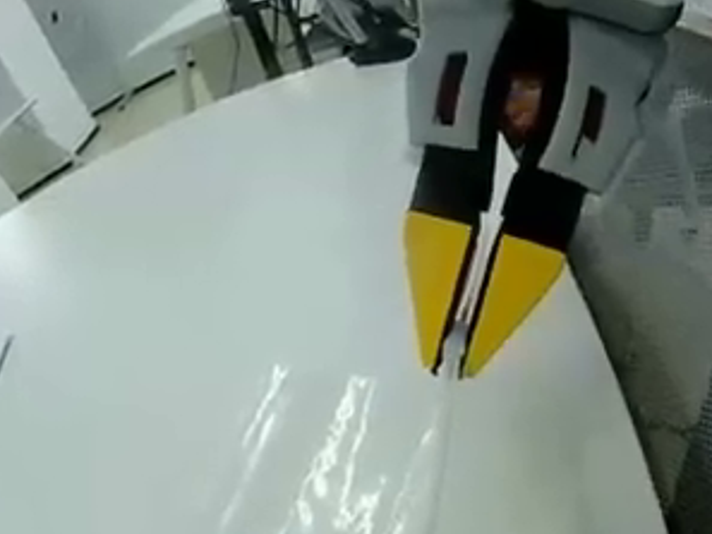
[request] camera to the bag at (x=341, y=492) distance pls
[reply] The camera is 9.9 in from the bag at (x=341, y=492).
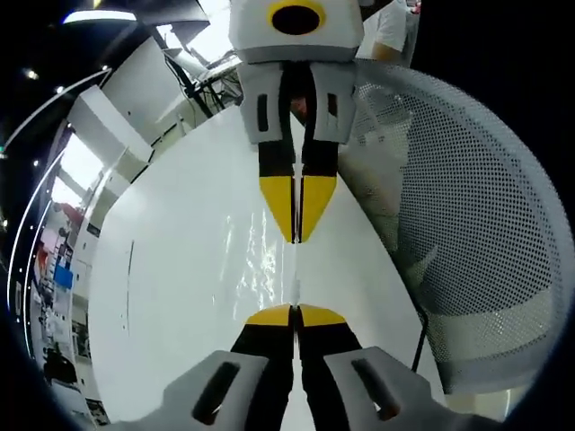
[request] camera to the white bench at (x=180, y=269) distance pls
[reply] The camera is 12.2 in from the white bench at (x=180, y=269).
